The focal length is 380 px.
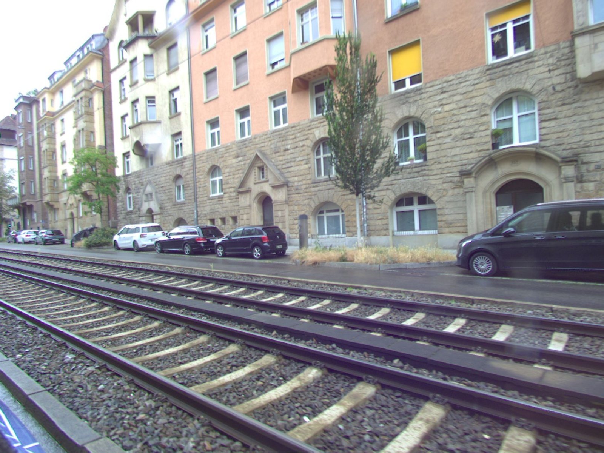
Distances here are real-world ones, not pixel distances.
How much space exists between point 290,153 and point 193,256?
752 cm

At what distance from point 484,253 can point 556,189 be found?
17.0 ft

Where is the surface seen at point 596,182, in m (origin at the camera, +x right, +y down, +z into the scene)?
(9.59, -1.38, 12.34)

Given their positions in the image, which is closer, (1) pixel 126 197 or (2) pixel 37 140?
(1) pixel 126 197

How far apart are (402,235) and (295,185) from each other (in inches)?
261

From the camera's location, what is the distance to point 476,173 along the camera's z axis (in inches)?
573

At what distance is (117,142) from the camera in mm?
34919

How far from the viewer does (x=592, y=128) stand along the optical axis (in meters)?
12.3

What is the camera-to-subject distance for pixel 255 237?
16411 millimetres

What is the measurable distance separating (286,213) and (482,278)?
41.0 ft

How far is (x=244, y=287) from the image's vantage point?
948 cm

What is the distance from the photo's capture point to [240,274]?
10736 millimetres

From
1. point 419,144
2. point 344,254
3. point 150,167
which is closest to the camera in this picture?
point 344,254

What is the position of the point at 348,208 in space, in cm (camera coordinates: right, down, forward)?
(228, -86, 1845)

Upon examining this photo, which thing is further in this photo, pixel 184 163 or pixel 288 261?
pixel 184 163

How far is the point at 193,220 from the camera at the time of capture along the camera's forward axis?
88.8 ft

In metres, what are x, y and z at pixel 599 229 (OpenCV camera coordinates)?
(6.73, 0.07, 8.58)

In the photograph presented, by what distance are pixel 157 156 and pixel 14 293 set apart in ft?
72.1

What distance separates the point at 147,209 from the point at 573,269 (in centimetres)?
2953

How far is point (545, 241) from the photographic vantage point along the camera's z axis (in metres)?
9.24

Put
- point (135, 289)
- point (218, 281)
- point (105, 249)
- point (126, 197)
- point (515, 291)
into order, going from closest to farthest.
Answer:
1. point (515, 291)
2. point (135, 289)
3. point (218, 281)
4. point (105, 249)
5. point (126, 197)

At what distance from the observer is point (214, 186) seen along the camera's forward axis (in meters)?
26.4

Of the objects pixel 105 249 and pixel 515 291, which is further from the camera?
pixel 105 249
